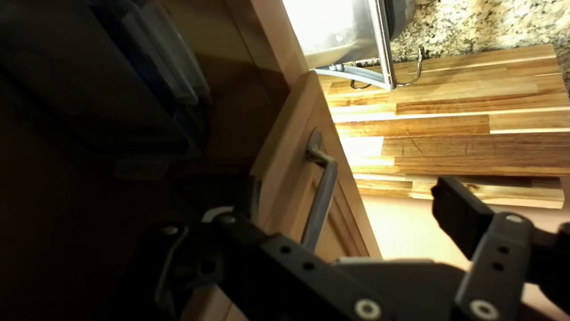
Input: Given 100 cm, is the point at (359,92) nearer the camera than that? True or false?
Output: True.
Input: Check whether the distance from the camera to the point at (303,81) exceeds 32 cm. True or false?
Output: False.
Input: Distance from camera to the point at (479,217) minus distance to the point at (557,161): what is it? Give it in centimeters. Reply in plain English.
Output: Depth difference is -33.2 cm.
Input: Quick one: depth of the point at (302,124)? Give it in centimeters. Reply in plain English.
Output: The point at (302,124) sits about 21.5 cm away.
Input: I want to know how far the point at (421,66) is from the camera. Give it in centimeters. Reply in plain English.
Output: Around 71.0 cm.
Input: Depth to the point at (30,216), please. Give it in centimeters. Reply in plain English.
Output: Maybe 34.5 cm.
